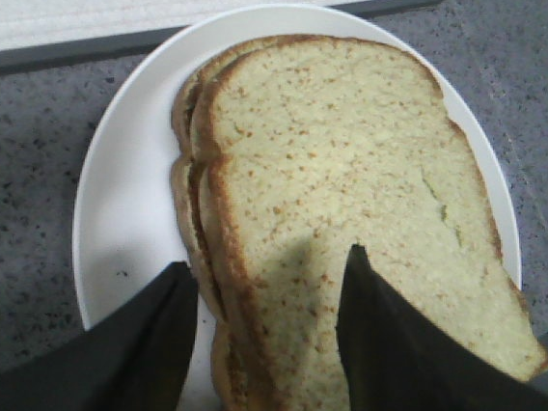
Does the surface at column 537, row 314 or the surface at column 85, row 218 sit farther from the camera? Reply in plain English. The surface at column 537, row 314 is the more distant one.
From the camera's viewpoint, is the surface at column 25, row 202 closer in than the surface at column 542, row 210? yep
In terms of depth, which comes first from the camera: the surface at column 292, row 141 or the surface at column 120, row 354? Reply in plain English. The surface at column 120, row 354 sits closer.
does the camera sit more than 0.12 m from the surface at column 531, row 210 yep
How far is it from the surface at column 25, row 202 over to the surface at column 292, row 141? Reply in plain English. approx 0.088 m
